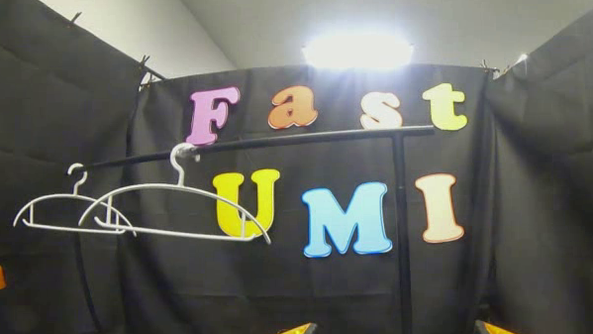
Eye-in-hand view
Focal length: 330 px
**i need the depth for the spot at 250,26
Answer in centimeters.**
276.8 cm

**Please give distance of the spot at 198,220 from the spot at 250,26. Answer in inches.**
92.3 in

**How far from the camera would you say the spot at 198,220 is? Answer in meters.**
1.190 m

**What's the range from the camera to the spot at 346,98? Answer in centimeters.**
135.3 cm

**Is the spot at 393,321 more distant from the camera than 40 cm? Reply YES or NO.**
YES

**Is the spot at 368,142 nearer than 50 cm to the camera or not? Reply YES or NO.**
NO

